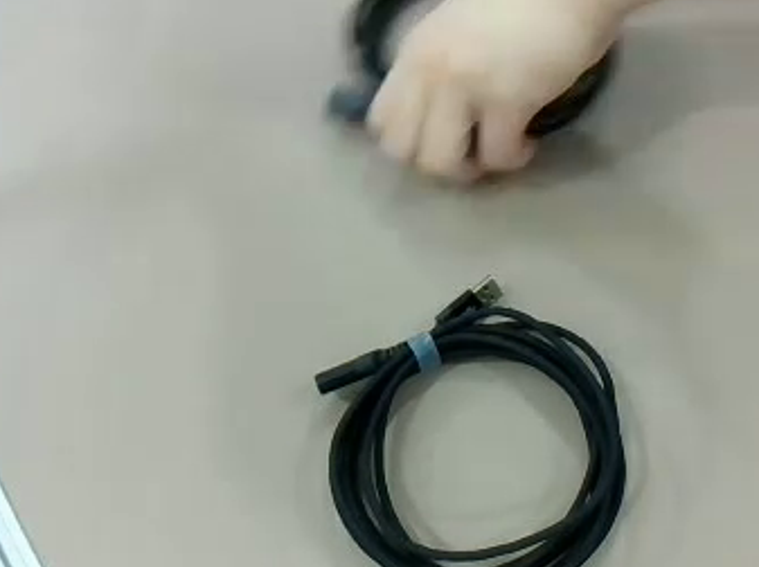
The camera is 358 mm above the table.
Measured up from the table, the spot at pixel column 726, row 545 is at 0 mm.
